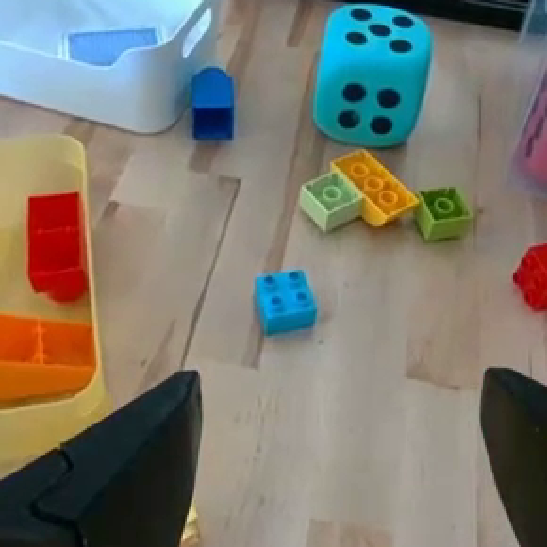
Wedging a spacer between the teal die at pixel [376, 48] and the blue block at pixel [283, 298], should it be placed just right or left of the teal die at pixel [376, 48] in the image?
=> left
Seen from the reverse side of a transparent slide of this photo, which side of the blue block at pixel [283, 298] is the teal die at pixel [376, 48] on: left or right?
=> left
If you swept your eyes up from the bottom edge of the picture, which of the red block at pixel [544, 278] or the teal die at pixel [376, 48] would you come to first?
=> the red block
